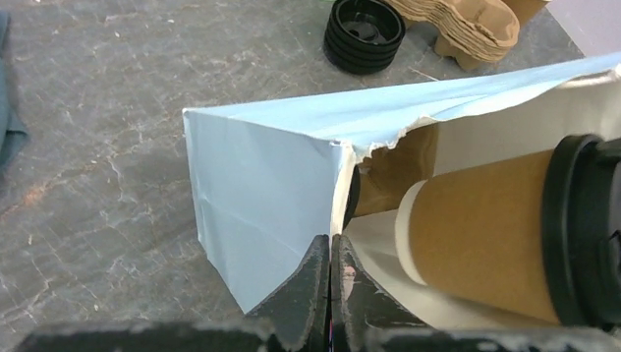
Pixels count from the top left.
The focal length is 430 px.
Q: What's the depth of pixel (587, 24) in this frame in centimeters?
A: 74.5 centimetres
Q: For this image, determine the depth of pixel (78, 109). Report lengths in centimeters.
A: 39.2 centimetres
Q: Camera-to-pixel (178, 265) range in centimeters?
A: 34.7 centimetres
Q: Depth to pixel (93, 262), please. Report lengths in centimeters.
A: 33.1 centimetres
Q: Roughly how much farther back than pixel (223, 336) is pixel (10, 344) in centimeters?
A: 25.7 centimetres
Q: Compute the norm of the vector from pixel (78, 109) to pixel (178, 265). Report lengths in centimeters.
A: 17.1 centimetres
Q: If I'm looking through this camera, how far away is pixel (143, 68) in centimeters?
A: 43.6 centimetres
